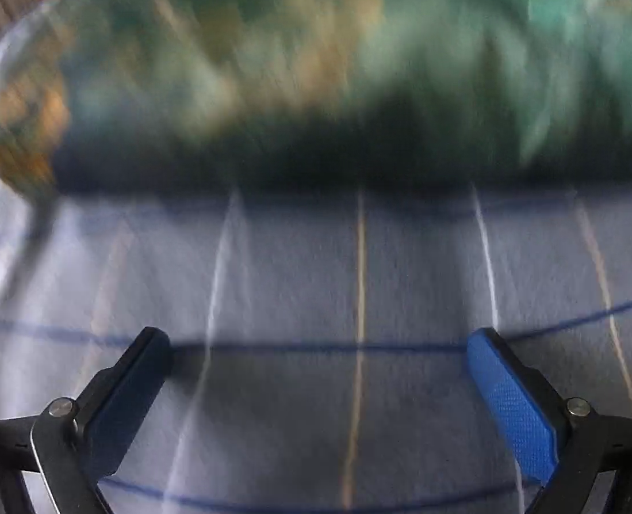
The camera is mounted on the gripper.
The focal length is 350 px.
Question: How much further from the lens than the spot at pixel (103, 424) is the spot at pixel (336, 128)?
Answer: About 7.5 centimetres

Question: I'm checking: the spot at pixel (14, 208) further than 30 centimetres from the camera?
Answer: No

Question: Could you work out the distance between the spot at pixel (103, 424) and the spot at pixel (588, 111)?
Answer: About 22.3 centimetres

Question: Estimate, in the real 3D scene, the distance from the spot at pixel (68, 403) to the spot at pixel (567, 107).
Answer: About 22.0 centimetres

